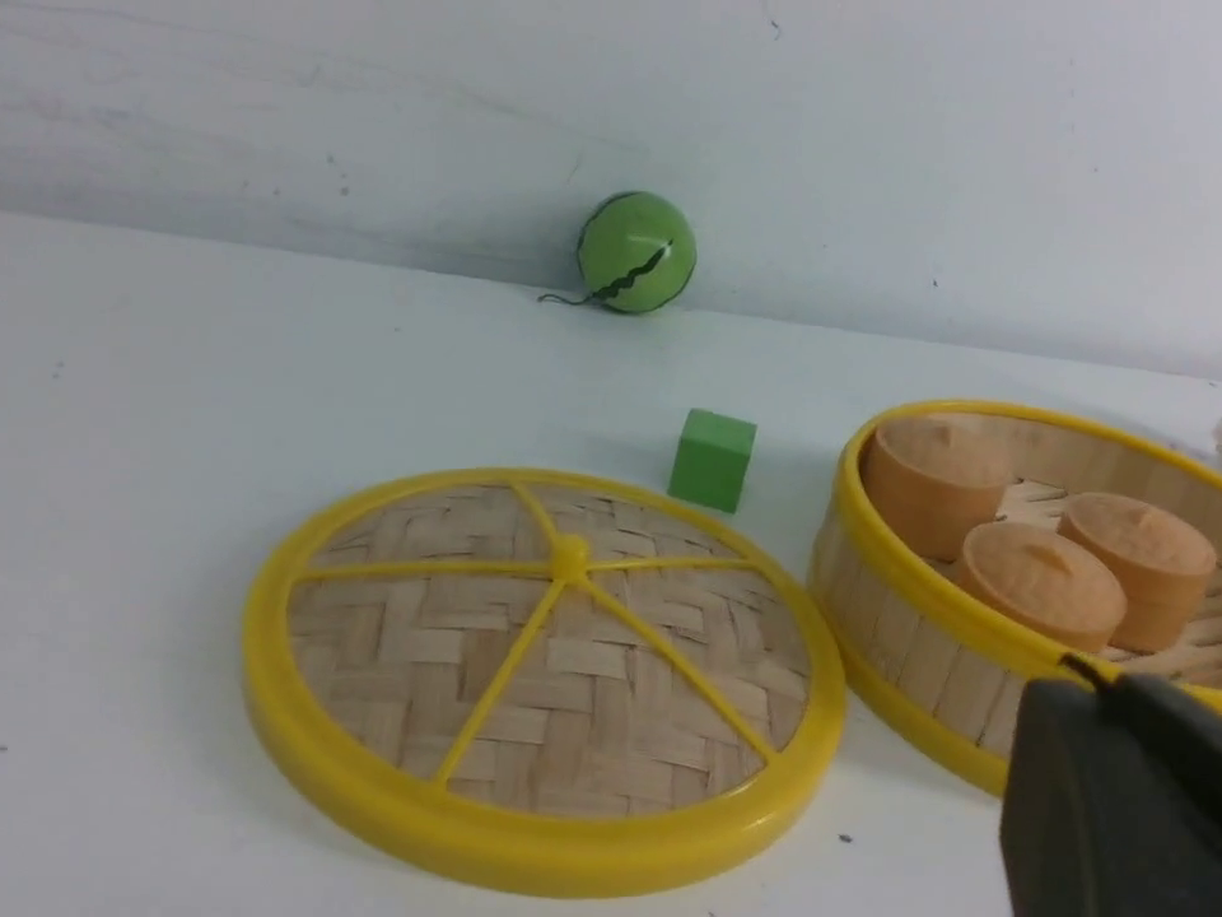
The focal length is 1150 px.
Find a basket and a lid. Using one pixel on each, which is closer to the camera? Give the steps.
Basket: at (912, 632), depth ≈ 42.9 cm
Lid: at (544, 669), depth ≈ 38.7 cm
Compare the depths: 38.7 < 42.9
Closer to the camera: lid
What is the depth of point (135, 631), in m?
0.409
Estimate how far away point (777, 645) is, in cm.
43.5
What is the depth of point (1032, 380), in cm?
79.2
